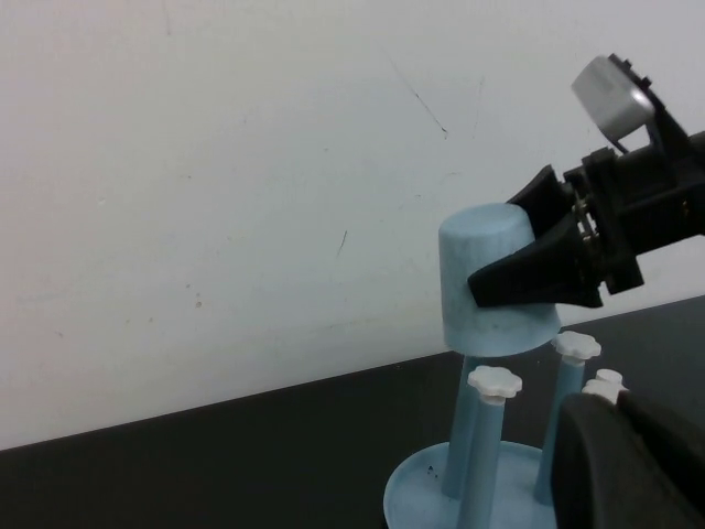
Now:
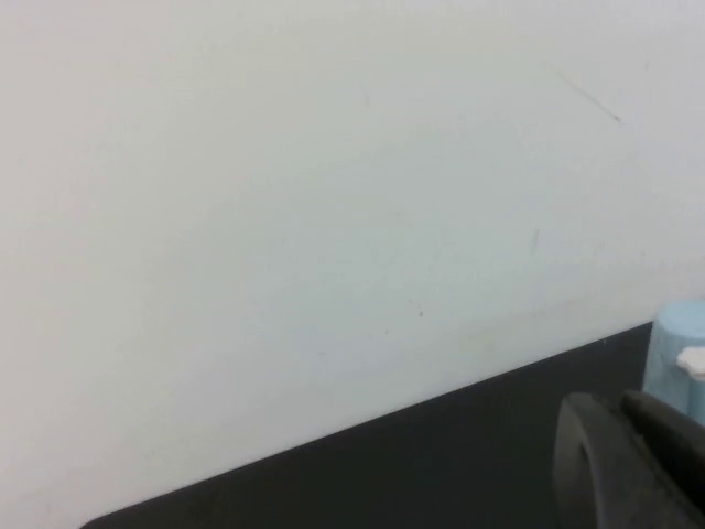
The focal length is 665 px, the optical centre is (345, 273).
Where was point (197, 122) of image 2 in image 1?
out of view
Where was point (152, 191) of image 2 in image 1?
out of view
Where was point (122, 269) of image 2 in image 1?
out of view
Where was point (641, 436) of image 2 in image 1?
on the gripper
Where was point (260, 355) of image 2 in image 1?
out of view
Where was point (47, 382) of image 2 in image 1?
out of view
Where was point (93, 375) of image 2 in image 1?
out of view
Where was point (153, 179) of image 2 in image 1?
out of view
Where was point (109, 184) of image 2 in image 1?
out of view
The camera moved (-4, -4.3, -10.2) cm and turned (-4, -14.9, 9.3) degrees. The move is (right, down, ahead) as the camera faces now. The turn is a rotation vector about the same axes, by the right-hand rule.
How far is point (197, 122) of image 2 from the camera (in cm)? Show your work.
In image 1: out of view, so can't triangulate
Estimated depth ≈ 42.4 cm
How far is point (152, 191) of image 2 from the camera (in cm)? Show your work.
In image 1: out of view, so can't triangulate
Estimated depth ≈ 43.0 cm
